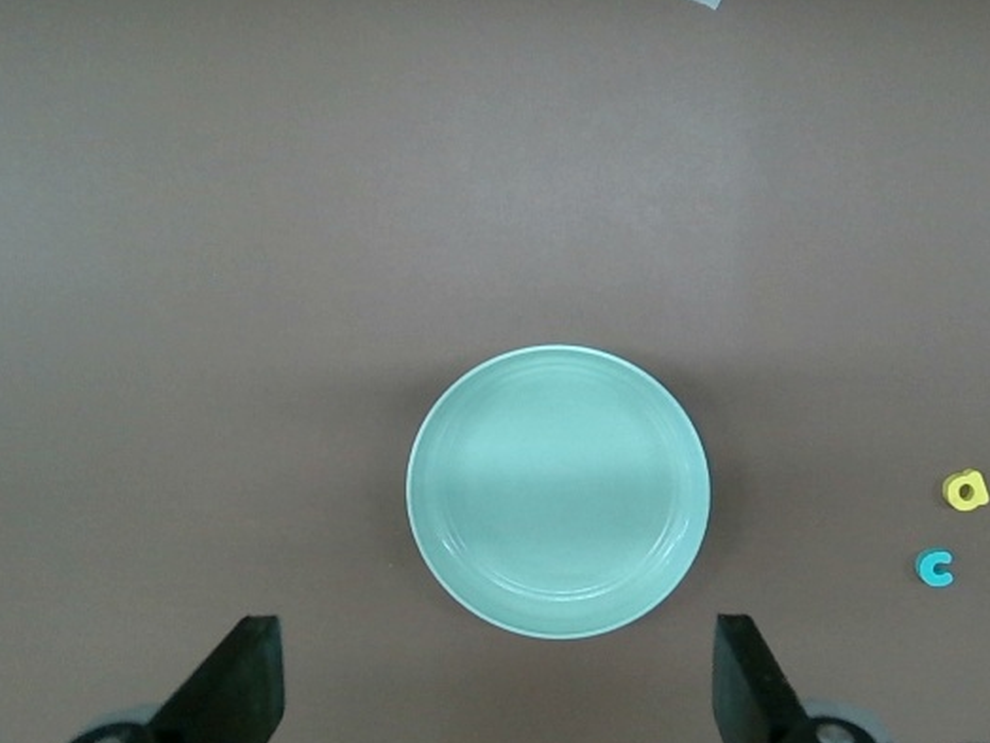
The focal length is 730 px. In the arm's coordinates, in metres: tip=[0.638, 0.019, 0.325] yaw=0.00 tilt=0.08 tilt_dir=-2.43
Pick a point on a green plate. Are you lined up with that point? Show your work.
Green plate: at (558, 490)
Where the gripper would land: (561, 378)
Error right in the picture: about -0.003 m
Error up in the picture: about -0.077 m
Picture right, in the arm's axes = (cos(yaw), sin(yaw)) = (cos(0.00), sin(0.00)) = (1.000, 0.000)
Picture up, in the arm's axes = (-sin(yaw), cos(yaw)) = (0.000, 1.000)
Move = error right * picture right + error up * picture up = -0.003 * (1.000, 0.000) + (-0.077) * (0.000, 1.000) = (-0.003, -0.077) m
New position = tip + move = (0.638, 0.019) + (-0.003, -0.077) = (0.635, -0.058) m
Distance to move = sqrt((-0.003)^2 + (-0.077)^2) = 0.077 m
Lined up (within 0.02 m)? 0.077 >= 0.02, so no
